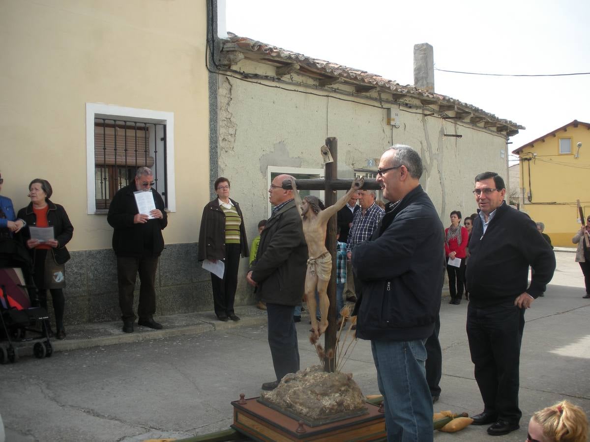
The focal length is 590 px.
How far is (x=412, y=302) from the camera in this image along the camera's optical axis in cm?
298

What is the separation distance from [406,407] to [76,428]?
259 centimetres

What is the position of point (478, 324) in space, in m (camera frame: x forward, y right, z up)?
(4.34, 1.35, -0.77)

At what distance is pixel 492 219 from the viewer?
171 inches

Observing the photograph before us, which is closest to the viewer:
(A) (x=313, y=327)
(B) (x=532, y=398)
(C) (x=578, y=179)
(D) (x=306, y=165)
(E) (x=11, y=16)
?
(A) (x=313, y=327)

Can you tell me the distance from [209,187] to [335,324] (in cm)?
555

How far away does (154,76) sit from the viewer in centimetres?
833

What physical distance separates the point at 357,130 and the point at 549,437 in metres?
9.82

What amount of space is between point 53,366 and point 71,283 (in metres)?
1.66

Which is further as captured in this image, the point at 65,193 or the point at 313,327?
the point at 65,193

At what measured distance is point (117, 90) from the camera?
7.91m

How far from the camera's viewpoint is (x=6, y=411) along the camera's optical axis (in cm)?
464

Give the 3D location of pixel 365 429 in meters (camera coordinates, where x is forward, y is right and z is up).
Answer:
(3.58, 0.43, -1.27)

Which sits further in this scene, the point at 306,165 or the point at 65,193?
the point at 306,165

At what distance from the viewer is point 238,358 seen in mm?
6488

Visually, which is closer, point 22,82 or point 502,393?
point 502,393

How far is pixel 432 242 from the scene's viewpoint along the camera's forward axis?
304 cm

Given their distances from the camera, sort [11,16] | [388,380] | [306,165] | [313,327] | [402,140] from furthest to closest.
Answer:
[402,140]
[306,165]
[11,16]
[313,327]
[388,380]

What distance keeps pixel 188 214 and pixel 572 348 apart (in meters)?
5.45

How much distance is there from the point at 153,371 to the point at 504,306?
11.4 ft

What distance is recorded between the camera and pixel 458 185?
15477 mm

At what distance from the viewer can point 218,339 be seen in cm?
743

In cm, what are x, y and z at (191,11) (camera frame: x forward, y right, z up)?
(883, -156, 315)
